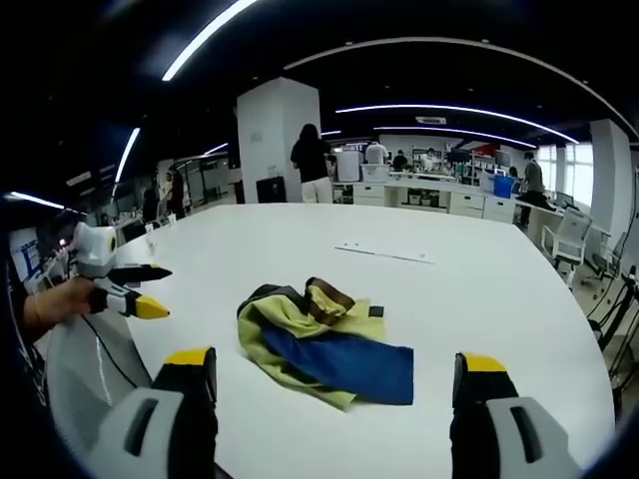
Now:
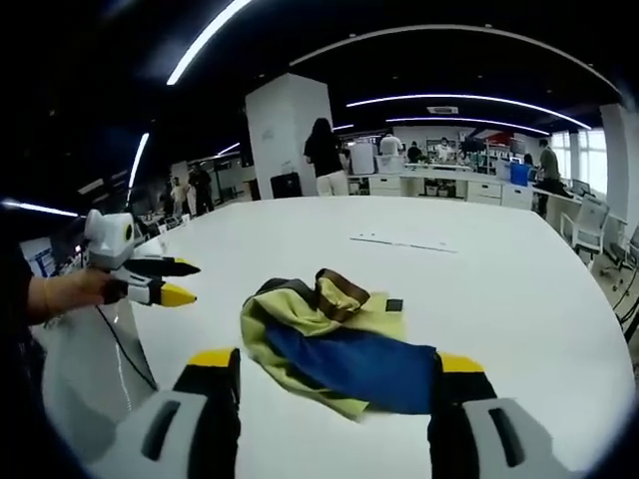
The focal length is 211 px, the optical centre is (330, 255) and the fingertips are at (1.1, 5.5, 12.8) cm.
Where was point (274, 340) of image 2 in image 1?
[270, 341]
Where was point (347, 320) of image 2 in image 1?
[335, 324]
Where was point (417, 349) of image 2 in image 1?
[397, 350]
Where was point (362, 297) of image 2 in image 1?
[348, 304]
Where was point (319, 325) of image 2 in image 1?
[309, 328]
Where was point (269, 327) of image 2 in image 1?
[264, 329]
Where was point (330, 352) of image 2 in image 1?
[320, 352]
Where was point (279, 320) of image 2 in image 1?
[274, 323]
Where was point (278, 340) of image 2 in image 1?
[274, 341]
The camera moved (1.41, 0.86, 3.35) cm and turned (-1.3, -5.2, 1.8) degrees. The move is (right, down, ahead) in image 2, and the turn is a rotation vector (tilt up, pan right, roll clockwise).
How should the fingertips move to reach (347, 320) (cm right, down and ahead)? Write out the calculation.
In image 1: (335, 324)
Lens distortion: small
Corrected for the turn = (335, 324) rotated by (1.3, 5.2, -1.8) degrees = (356, 319)
Parallax in x = 356 - 347 = 9 px, too small to triangulate
Depth ≈ 27.1 cm
Right of the camera ≈ 2.3 cm
Down from the camera ≈ 8.8 cm
From the fingertips = (right, down, depth) - fingertips = (2.3, 8.8, 27.1) - (1.1, 5.5, 12.8) = (1.2, 3.3, 14.3) cm
Would the fingertips close on that exact spot? no
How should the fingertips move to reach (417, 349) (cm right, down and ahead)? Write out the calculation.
In image 1: (397, 350)
Lens distortion: too large to triangulate
Depth ≈ 22.2 cm
Right of the camera ≈ 10.5 cm
Down from the camera ≈ 11.5 cm
From the fingertips = (right, down, depth) - fingertips = (10.5, 11.5, 22.2) - (1.1, 5.5, 12.8) = (9.4, 6.0, 9.4) cm
Would the fingertips close on that exact spot? no
